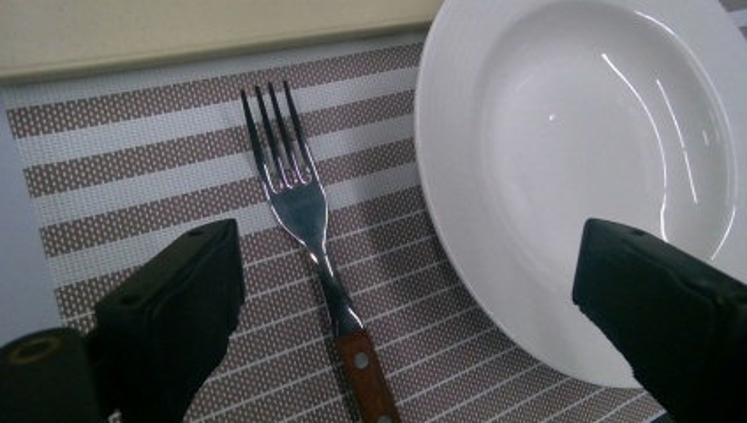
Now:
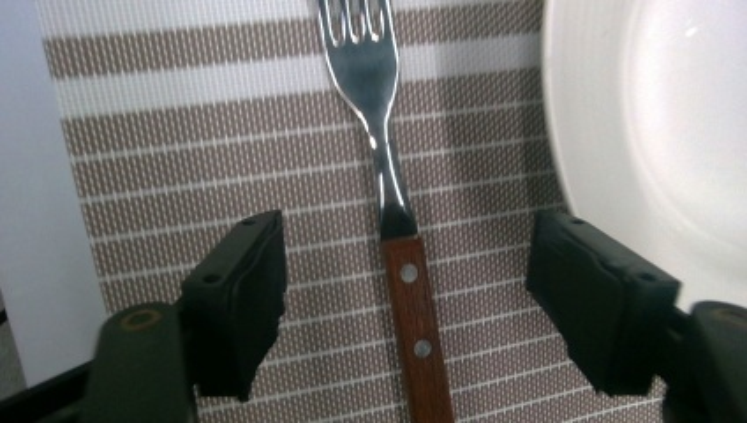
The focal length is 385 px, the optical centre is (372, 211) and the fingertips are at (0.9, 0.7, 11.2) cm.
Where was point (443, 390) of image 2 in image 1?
out of view
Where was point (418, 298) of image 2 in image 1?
[373, 380]
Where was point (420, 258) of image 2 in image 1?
[368, 345]
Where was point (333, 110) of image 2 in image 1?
[281, 241]
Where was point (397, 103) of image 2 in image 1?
[329, 226]
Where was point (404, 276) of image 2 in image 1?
[358, 364]
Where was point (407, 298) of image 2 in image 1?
[364, 381]
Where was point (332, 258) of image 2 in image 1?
[297, 360]
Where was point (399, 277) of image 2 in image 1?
[353, 365]
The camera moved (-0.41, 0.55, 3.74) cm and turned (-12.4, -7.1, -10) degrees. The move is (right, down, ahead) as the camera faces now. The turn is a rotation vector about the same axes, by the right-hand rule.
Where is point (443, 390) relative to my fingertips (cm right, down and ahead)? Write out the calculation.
Match in image 1: out of view, so can't triangulate
Estimated depth ≈ 13.5 cm
Right of the camera = (x - centre x) * depth / focal length = (443 - 372) * 13.5 / 385 = 2.5 cm
Down from the camera = (y - centre y) * depth / focal length = (390 - 211) * 13.5 / 385 = 6.3 cm
Offset = (right, down, depth) - fingertips = (2.5, 6.3, 13.5) - (0.9, 0.7, 11.2) = (1.6, 5.6, 2.3) cm
Is that point where the fingertips would close? no
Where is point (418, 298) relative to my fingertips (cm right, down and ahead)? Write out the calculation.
Match in image 1: (373, 380)
Lens distortion: small
With the camera's turn undone = (373, 380) rotated by (12.4, 7.1, 10) degrees = (399, 290)
Disparity in x = 399 - 418 = -19 px
Pixels from centre = 399 - 372 = 27 px
Depth = (focal length * move right - pixels from centre * move ahead) / disparity = (385 * (-0.41) - 27 * 3.74) / (-19) = (-157.85 - 100.98) / (-19) = -258.83 / (-19) = 13.6 cm
Right of the camera = (x - centre x) * depth / focal length = (418 - 372) * 13.6 / 385 = 1.6 cm
Down from the camera = (y - centre y) * depth / focal length = (298 - 211) * 13.6 / 385 = 3.1 cm
Offset = (right, down, depth) - fingertips = (1.6, 3.1, 13.6) - (0.9, 0.7, 11.2) = (0.7, 2.4, 2.4) cm
Is that point where the fingertips would close? no
